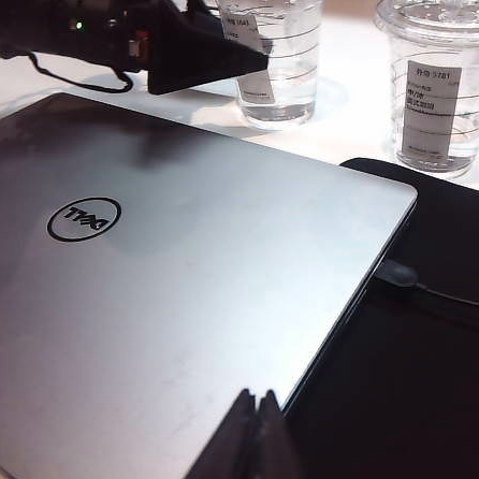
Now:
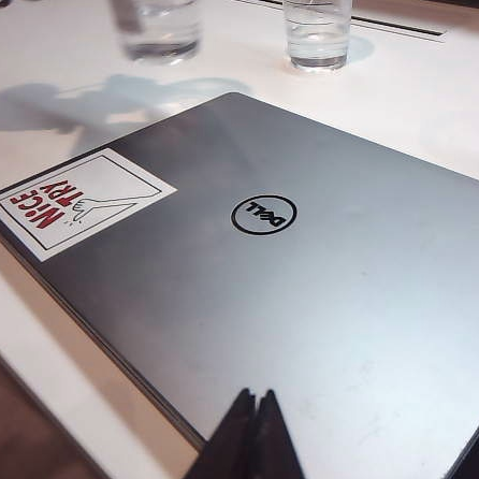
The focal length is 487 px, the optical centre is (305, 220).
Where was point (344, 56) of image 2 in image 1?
hidden
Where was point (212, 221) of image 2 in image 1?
[25, 234]
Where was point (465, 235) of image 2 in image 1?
[290, 212]
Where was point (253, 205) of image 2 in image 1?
[73, 211]
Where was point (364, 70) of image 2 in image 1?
hidden
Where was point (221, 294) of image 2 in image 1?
[31, 311]
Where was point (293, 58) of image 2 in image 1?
hidden
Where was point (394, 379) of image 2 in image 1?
[211, 365]
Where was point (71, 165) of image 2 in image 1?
out of view
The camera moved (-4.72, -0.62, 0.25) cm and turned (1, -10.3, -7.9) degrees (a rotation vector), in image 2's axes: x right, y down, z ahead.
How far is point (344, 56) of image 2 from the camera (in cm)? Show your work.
Match in image 1: hidden, so can't triangulate
Depth ≈ 53.7 cm
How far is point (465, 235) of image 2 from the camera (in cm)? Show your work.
Match in image 1: (290, 212)
Lens distortion: small
Corrected for the turn = (290, 212) rotated by (-1, 10.3, 7.9) degrees = (378, 225)
Disparity in x = 378 - 465 = -87 px
Pixels from centre = 378 - 305 = 73 px
Depth = (focal length · move right - pixels from centre · move ahead) / disparity = (487 · (-4.72) - 73 · 0.25) / (-87) = (-2298.64 - 18.25) / (-87) = -2316.89 / (-87) = 26.6 cm
